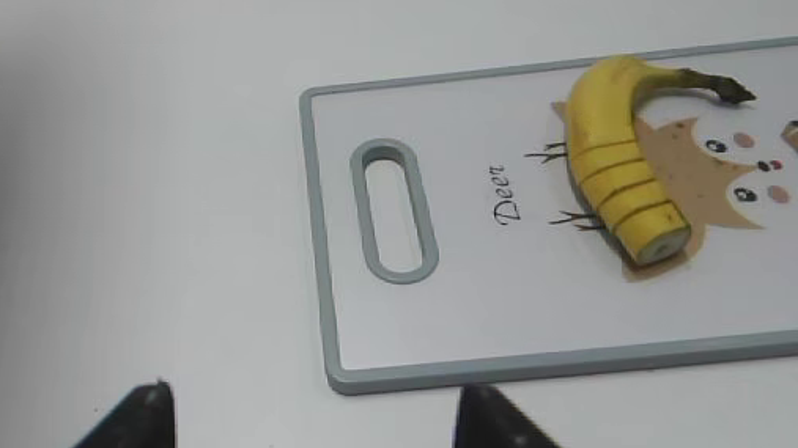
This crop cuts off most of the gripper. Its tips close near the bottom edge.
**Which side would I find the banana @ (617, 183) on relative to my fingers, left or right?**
With the gripper as reference, the banana @ (617, 183) sits to the right.

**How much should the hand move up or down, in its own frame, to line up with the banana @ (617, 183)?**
The up/down move of the end effector in its own frame that lines it up with the banana @ (617, 183) is 4.3 cm down.

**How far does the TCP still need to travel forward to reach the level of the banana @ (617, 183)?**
Along where the gripper points, the separation between its tips and the banana @ (617, 183) is 29.1 cm.

